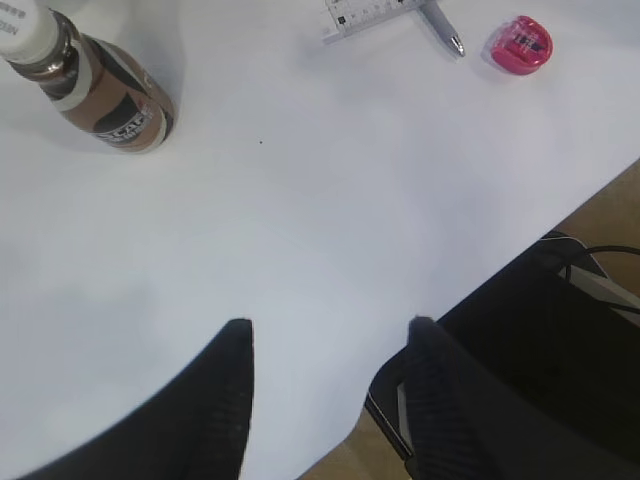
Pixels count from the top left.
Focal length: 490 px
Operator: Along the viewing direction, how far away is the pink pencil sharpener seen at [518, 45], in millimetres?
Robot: The depth is 376mm.
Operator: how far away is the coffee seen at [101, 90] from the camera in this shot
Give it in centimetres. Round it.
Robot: Roughly 29cm.
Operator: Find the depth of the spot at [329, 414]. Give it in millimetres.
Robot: Approximately 374mm.
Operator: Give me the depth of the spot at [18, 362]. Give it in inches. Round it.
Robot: Close to 15in.
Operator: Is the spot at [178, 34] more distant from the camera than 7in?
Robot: Yes
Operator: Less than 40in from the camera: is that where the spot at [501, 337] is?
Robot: Yes
